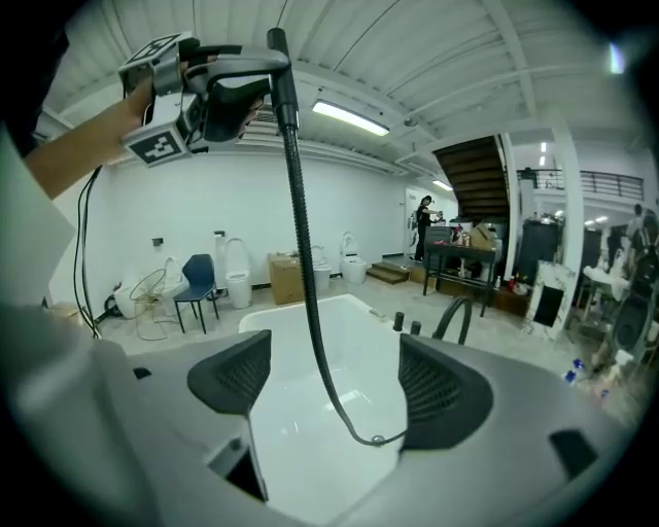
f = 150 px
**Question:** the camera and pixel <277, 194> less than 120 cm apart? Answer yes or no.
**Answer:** no

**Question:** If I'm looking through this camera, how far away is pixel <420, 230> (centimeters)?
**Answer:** 308.1

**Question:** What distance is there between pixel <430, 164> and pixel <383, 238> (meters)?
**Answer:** 2.245

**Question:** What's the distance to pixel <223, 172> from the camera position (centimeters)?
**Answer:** 208.5

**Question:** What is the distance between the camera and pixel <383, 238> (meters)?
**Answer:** 3.769

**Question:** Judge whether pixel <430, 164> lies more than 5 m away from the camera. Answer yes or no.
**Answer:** no

